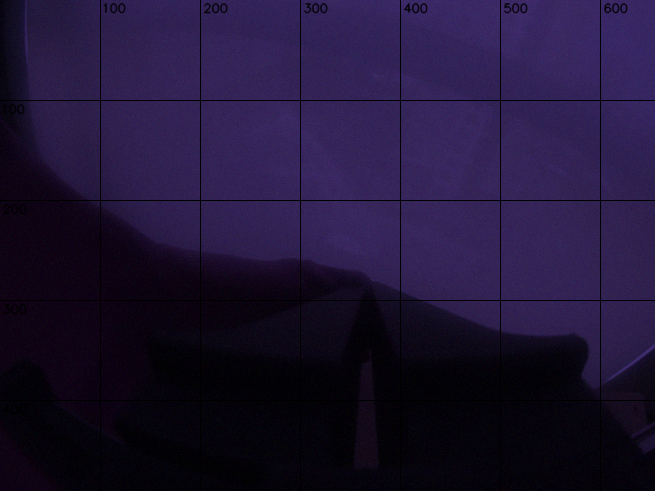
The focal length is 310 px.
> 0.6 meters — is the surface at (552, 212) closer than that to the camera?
yes
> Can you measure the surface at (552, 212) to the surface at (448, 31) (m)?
0.234 meters
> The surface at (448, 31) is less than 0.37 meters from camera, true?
yes
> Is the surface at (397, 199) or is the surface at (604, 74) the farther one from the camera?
the surface at (397, 199)
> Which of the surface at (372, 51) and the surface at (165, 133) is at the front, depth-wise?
the surface at (372, 51)
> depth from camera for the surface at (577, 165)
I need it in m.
0.248 meters
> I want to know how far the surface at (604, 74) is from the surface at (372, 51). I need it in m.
0.246 meters
